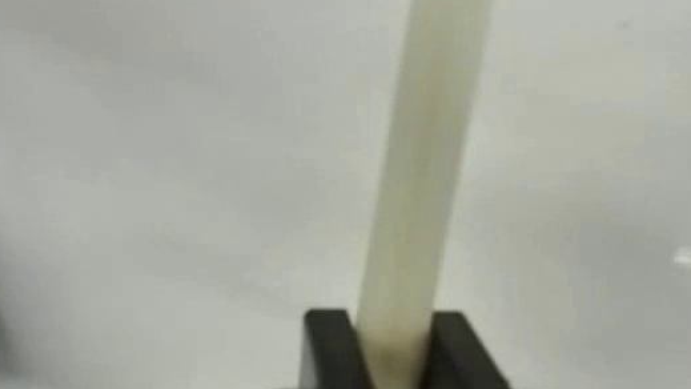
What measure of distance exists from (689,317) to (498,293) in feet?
0.15

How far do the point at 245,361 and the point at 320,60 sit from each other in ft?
0.31

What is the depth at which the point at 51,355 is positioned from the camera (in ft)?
0.96

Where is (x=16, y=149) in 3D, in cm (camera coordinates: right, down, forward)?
(-9.0, -1.3, 26.1)

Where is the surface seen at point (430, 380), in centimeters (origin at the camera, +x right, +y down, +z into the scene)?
(1.4, 3.2, 16.8)

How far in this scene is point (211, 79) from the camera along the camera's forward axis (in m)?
0.24

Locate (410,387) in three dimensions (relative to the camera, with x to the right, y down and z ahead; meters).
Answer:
(0.011, 0.034, 0.173)

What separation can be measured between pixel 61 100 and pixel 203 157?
0.04 m

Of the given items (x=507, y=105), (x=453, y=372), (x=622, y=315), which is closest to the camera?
(x=453, y=372)

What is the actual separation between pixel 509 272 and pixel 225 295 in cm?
7.7

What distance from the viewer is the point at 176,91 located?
24.7cm

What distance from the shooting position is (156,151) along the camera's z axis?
0.837ft

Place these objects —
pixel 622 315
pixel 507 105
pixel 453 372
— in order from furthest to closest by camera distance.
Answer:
1. pixel 622 315
2. pixel 507 105
3. pixel 453 372

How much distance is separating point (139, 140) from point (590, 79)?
11.1 centimetres

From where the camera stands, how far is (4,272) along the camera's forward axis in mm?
280

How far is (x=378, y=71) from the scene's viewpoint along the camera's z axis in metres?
0.24

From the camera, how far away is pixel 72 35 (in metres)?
0.24

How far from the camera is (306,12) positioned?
0.765ft

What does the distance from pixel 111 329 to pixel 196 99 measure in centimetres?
8.1

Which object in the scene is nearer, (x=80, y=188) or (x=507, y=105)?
(x=507, y=105)

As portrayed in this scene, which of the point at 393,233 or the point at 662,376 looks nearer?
the point at 393,233

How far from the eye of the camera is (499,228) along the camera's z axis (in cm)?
25.2

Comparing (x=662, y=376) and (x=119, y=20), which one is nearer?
(x=119, y=20)
